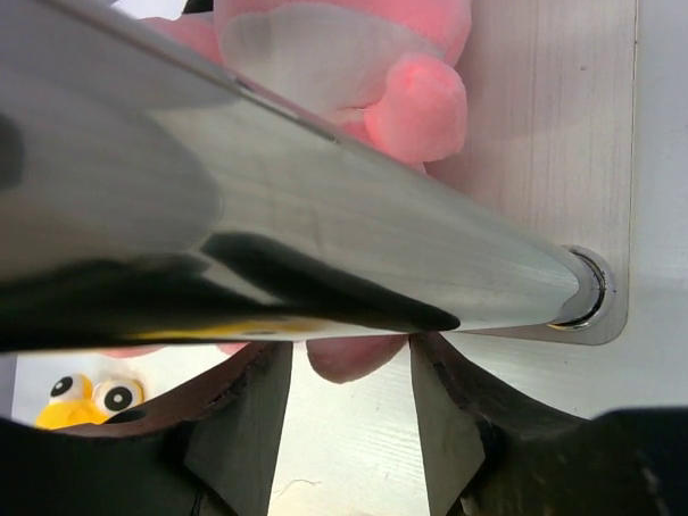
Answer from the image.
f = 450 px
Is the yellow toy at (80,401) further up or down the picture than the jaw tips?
down
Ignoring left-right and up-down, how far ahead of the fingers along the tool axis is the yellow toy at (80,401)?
0.097 m
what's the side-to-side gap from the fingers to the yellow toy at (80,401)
left: 0.265 m
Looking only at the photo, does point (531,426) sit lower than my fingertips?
yes
